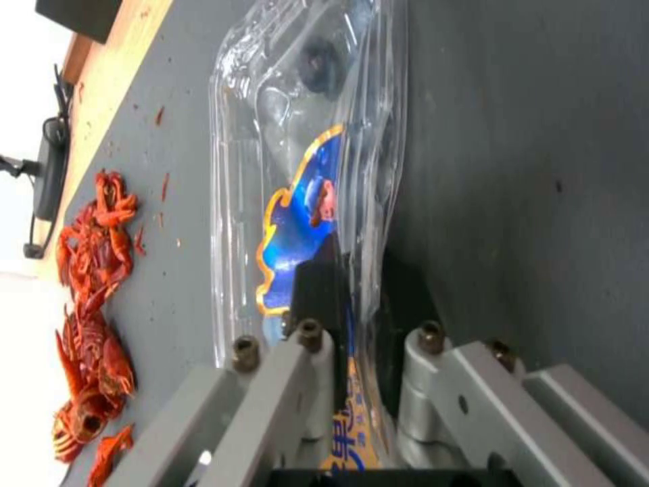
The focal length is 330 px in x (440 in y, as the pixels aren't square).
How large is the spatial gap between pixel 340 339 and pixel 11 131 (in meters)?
0.964

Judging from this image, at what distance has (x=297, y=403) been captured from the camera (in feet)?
0.248

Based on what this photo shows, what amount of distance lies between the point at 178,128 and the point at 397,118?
21.4cm

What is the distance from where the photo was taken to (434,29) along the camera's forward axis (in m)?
0.127

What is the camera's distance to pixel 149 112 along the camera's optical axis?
32.5 cm

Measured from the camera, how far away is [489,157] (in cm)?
10.9

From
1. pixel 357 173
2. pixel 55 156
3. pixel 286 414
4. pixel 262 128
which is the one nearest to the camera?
pixel 286 414

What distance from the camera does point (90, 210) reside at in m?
0.344

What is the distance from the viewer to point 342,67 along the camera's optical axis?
0.143m

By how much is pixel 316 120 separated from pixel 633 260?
11.4 cm

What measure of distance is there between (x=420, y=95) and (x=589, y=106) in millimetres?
54

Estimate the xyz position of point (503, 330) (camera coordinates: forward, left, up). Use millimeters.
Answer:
(101, -55, -19)

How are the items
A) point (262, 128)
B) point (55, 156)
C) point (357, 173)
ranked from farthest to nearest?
point (55, 156)
point (262, 128)
point (357, 173)

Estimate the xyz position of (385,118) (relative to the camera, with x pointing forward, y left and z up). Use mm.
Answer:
(126, -23, 37)

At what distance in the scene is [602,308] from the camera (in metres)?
0.086

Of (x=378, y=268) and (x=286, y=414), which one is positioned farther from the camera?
(x=378, y=268)

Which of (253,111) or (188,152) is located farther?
(188,152)

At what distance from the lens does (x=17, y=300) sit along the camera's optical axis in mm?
351

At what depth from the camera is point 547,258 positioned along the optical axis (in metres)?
0.096

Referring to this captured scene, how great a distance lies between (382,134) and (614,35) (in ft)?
0.225

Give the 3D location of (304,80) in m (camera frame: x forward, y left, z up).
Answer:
(0.154, 0.010, 0.059)

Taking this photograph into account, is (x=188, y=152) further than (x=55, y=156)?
No

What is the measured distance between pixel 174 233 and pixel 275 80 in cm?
14.5
